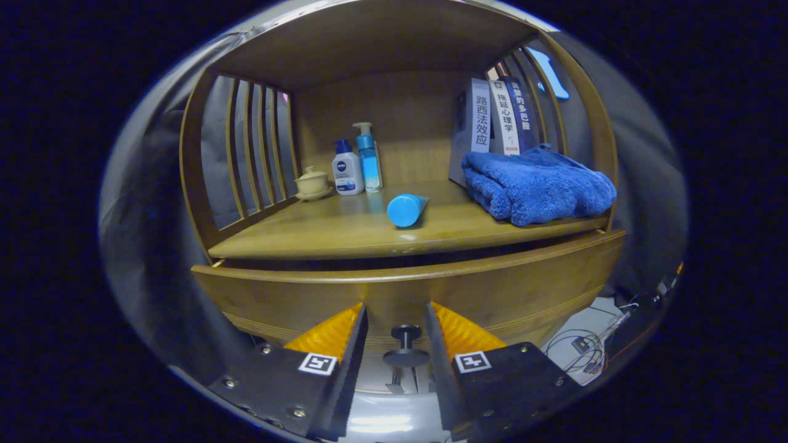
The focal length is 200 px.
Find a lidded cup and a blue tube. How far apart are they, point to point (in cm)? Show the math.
Lidded cup: at (313, 183), depth ≈ 40.1 cm
Blue tube: at (406, 209), depth ≈ 18.6 cm
Offset in the image plane ≈ 21.5 cm
Depth offset = 40.1 - 18.6 = 21.5 cm
Straight-line distance = √(offset in the image plane² + depth offset²) = √(21.5² + 21.5²) = 30.4 cm
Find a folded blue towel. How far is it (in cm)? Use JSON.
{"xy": [535, 187], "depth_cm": 14.8}
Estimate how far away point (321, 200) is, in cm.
41.7
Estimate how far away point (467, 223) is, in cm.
19.1
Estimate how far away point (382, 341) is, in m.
0.15
